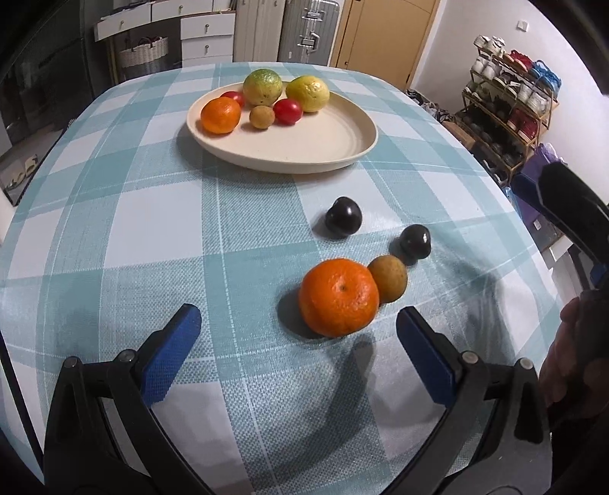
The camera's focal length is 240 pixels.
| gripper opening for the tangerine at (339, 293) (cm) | 4.0 |
